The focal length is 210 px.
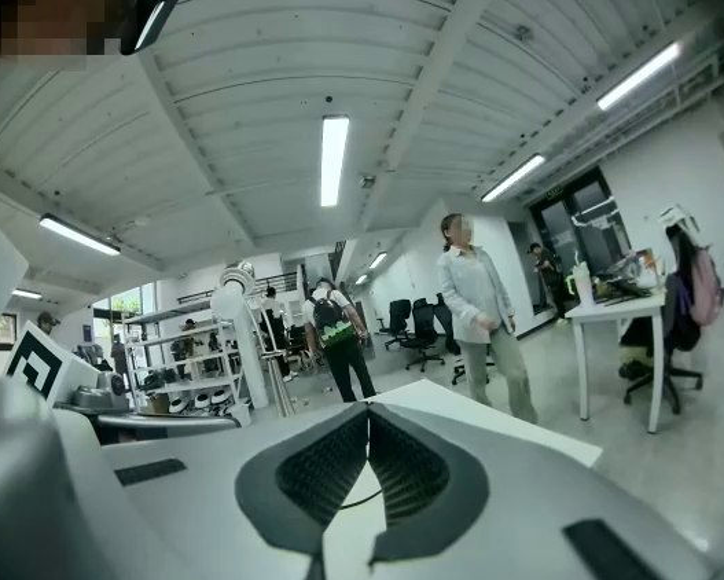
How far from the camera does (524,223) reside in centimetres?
365.4

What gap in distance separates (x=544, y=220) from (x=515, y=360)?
4347mm

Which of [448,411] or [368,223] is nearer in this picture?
[448,411]

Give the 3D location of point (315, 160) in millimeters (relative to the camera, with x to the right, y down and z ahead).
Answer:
(-523, -1454, 2112)

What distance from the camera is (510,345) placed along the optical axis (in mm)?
1070

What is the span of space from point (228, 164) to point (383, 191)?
6.180 ft

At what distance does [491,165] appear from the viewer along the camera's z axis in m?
2.64

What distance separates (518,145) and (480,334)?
2.93 metres

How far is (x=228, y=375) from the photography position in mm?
2577

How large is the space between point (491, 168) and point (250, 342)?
4.75 meters

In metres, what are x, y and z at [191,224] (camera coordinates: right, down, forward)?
(-2.429, -0.962, 2.455)

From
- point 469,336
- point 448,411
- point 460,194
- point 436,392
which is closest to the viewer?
point 448,411

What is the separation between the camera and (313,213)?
3.20 m

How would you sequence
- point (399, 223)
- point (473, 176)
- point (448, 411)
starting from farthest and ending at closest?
point (399, 223) > point (473, 176) > point (448, 411)

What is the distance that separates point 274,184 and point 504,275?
12.537 ft

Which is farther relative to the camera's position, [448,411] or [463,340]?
[463,340]

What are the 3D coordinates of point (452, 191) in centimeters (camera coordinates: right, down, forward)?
(157.0, -173.8, 330.2)

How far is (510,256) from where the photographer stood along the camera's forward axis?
332.2 cm

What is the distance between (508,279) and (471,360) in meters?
2.83

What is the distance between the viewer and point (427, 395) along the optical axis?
562 millimetres

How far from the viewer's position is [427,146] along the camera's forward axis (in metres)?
2.19

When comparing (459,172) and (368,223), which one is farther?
(368,223)

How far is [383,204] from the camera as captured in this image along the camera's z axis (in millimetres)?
3316
